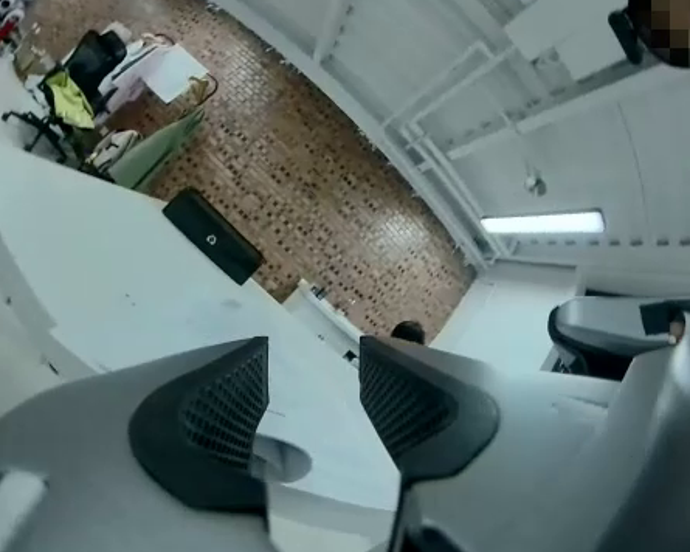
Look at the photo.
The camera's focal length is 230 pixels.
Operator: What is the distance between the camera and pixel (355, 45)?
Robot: 1.66 m.
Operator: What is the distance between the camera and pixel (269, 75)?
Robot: 1.79 m.
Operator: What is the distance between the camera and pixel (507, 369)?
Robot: 2.06 m.
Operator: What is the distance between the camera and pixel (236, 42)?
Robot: 1.57 m.
